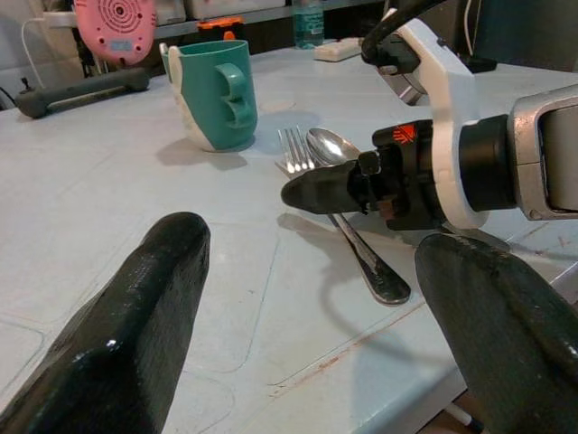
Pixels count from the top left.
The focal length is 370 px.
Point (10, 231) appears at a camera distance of 28.8 cm.
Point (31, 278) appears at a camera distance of 23.5 cm.
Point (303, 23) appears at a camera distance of 82.7 cm.
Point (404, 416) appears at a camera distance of 15.5 cm.
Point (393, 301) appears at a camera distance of 19.2 cm.
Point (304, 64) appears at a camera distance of 70.7 cm.
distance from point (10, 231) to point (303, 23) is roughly 74.4 cm
